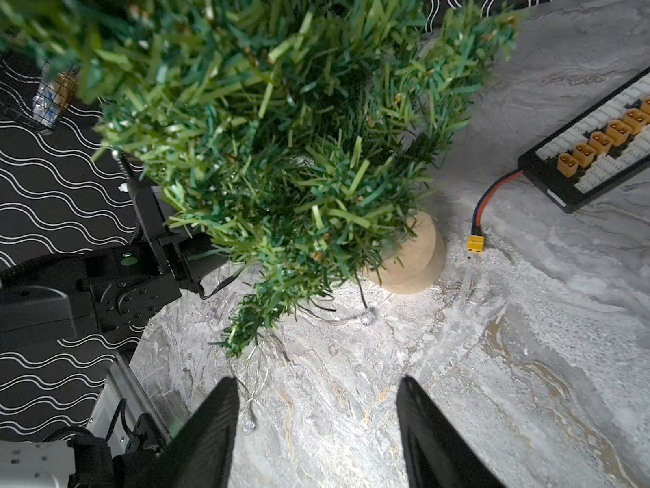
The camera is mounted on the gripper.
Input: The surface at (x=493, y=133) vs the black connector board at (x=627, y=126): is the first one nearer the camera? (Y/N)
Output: N
